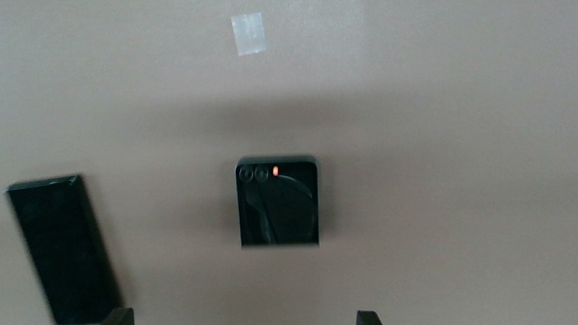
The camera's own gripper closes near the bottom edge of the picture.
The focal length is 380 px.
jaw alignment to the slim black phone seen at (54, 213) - 7.5 in left; 0.5 in up
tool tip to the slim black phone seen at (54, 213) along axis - 7.2 in
